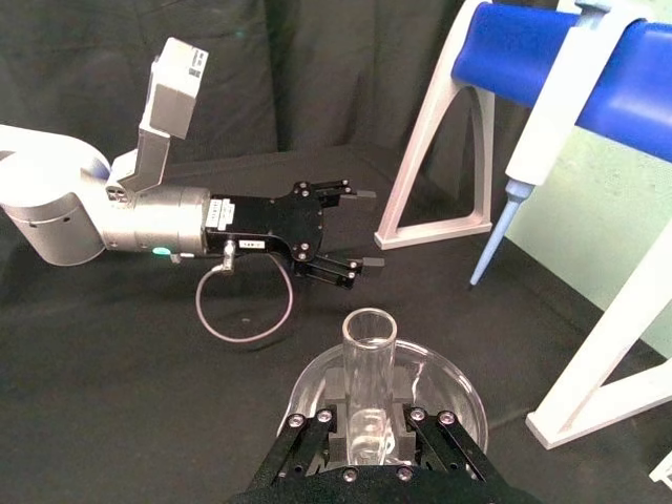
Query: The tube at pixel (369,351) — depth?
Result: I'd say 14.1 centimetres.
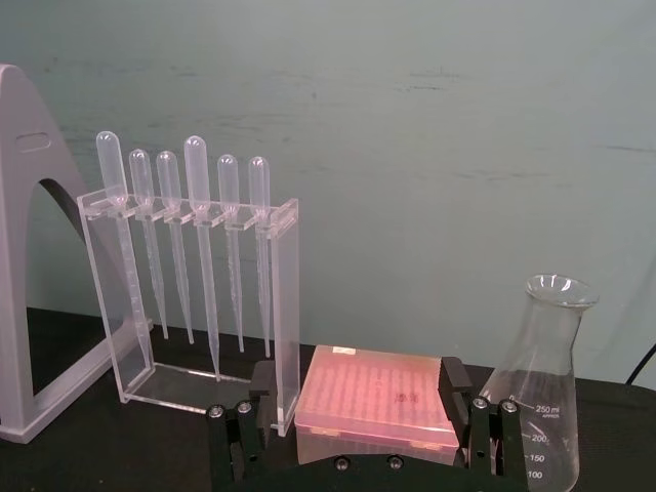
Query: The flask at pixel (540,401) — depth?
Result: I'd say 26.2 centimetres.
